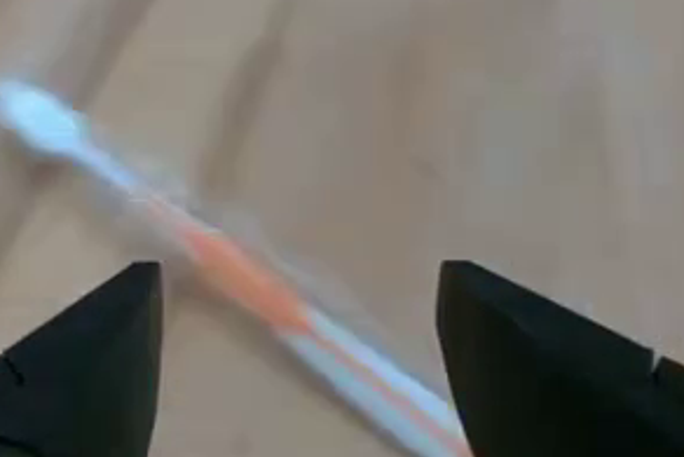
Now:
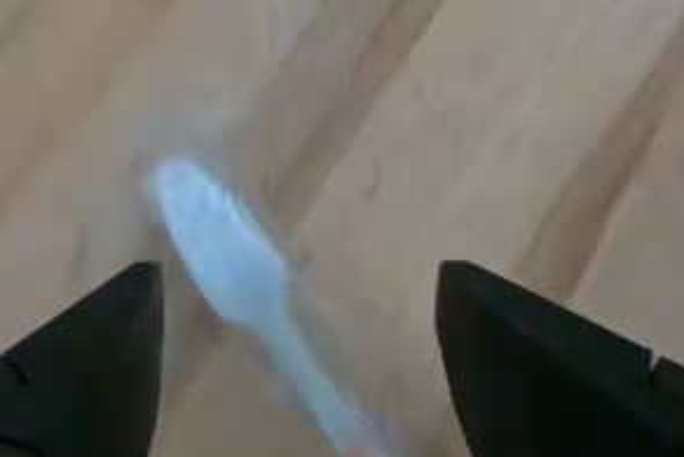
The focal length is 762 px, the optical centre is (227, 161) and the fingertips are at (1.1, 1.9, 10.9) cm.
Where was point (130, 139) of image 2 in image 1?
out of view
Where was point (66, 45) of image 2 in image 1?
out of view
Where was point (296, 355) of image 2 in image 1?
[99, 162]
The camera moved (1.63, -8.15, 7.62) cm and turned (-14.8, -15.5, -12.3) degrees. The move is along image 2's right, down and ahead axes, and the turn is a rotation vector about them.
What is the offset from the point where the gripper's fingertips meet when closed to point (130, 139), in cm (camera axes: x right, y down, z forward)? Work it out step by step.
Same point in image 1: out of view, so can't triangulate
Depth by eye ≈ 14.2 cm
Right of the camera = (x - centre x) × depth / focal length = (130 - 227) × 14.2 / 762 = -1.8 cm
Down from the camera = (y - centre y) × depth / focal length = (139 - 161) × 14.2 / 762 = -0.4 cm
From the fingertips = (right, down, depth) - fingertips = (-1.8, -0.4, 14.2) - (1.1, 1.9, 10.9) = (-2.9, -2.3, 3.3) cm
Is that point where the fingertips would close? no
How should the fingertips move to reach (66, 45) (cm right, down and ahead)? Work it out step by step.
Same point in image 1: out of view, so can't triangulate
Depth by eye ≈ 14.9 cm
Right of the camera = (x - centre x) × depth / focal length = (66 - 227) × 14.9 / 762 = -3.1 cm
Down from the camera = (y - centre y) × depth / focal length = (45 - 161) × 14.9 / 762 = -2.3 cm
From the fingertips = (right, down, depth) - fingertips = (-3.1, -2.3, 14.9) - (1.1, 1.9, 10.9) = (-4.2, -4.2, 4.0) cm
Is that point where the fingertips would close? no
